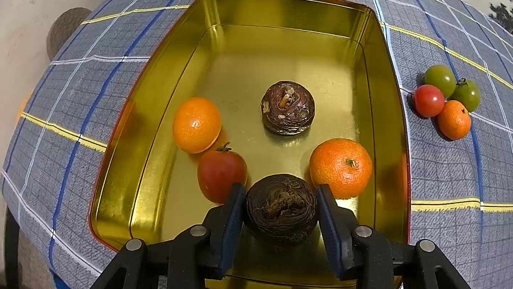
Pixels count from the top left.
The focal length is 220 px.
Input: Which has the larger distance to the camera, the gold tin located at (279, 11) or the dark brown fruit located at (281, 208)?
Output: gold tin
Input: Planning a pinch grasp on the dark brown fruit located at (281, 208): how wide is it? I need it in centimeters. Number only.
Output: 3.3
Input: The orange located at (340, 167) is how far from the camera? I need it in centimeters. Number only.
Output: 12.2
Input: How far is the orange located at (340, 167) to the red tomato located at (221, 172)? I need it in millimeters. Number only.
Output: 69
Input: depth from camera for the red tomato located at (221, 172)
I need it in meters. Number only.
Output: 0.123
